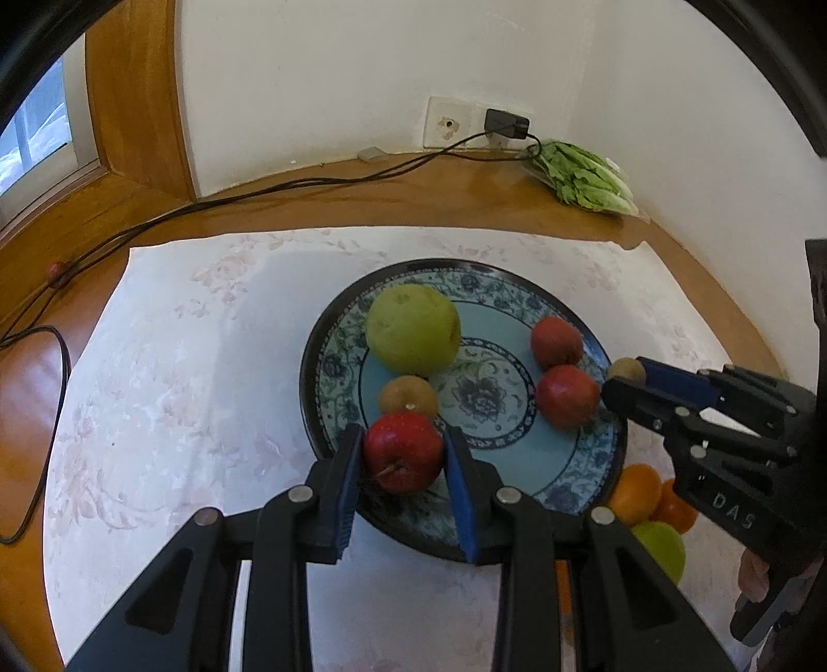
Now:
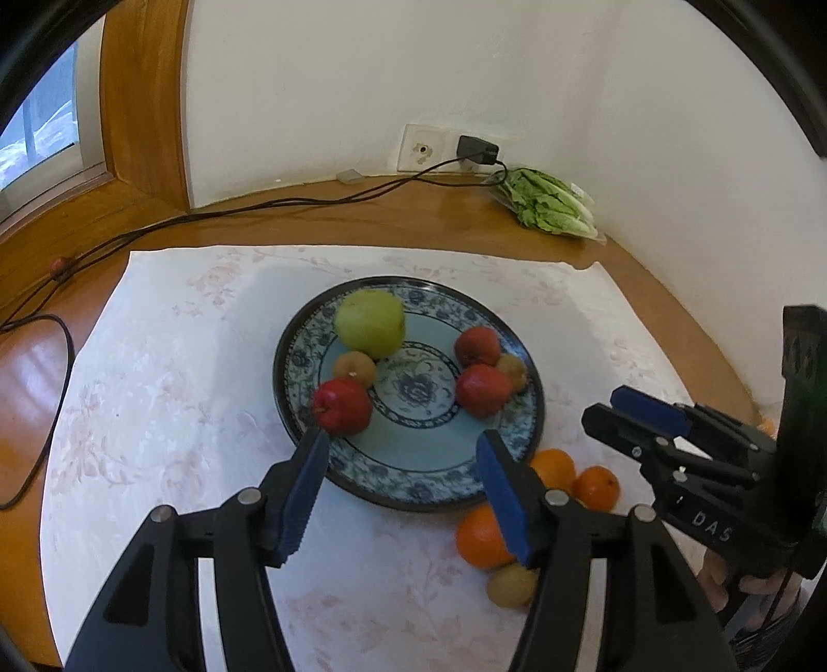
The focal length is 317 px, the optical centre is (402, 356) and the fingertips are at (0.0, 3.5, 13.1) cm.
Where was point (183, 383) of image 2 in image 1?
[188, 402]
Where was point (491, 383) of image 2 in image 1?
[576, 387]
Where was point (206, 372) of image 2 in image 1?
[216, 386]
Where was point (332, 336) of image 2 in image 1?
[369, 343]
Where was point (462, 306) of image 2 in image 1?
[523, 292]
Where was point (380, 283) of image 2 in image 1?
[426, 267]
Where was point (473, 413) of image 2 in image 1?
[555, 425]
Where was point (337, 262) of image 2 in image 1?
[368, 245]
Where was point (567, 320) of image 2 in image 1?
[627, 306]
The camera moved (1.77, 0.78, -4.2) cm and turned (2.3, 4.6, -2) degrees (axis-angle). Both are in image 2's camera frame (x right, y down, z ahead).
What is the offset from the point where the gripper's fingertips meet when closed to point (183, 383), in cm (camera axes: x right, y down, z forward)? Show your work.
In image 1: (188, 402)
Lens distortion: too large to triangulate
Depth ≈ 16.8 cm
Right of the camera ≈ -14.0 cm
Down from the camera ≈ 1.8 cm
From the fingertips = (right, down, depth) - fingertips = (-14.0, 1.8, 16.8) - (0.0, 3.5, 13.1) = (-14.0, -1.7, 3.7) cm
Would the fingertips close on that exact spot? no
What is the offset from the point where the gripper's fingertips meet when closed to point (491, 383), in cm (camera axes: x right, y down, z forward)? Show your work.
In image 1: (576, 387)
Lens distortion: too large to triangulate
Depth ≈ 18.1 cm
Right of the camera ≈ 5.3 cm
Down from the camera ≈ 1.6 cm
From the fingertips = (right, down, depth) - fingertips = (5.3, 1.6, 18.1) - (0.0, 3.5, 13.1) = (5.3, -1.9, 5.0) cm
Would the fingertips close on that exact spot? no
